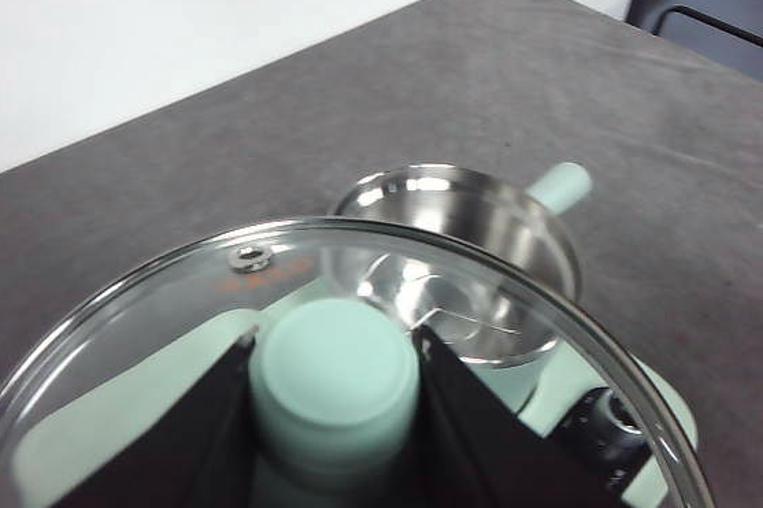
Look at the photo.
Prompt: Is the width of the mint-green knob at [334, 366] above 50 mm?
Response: no

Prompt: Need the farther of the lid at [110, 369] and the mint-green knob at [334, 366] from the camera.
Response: the lid

